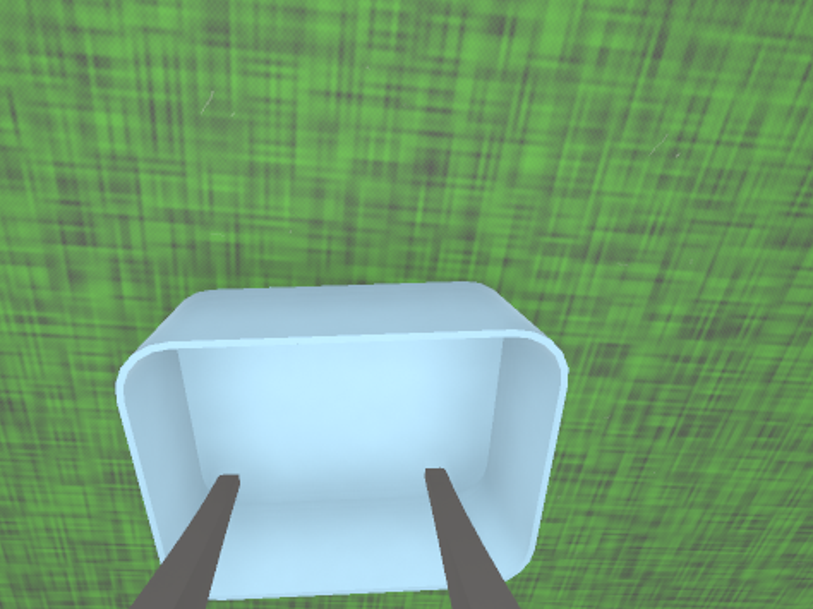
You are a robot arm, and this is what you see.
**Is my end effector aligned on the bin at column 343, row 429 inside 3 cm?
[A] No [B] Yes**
B

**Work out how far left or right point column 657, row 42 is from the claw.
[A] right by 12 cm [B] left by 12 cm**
A

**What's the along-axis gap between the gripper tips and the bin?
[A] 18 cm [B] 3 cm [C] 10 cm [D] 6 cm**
D

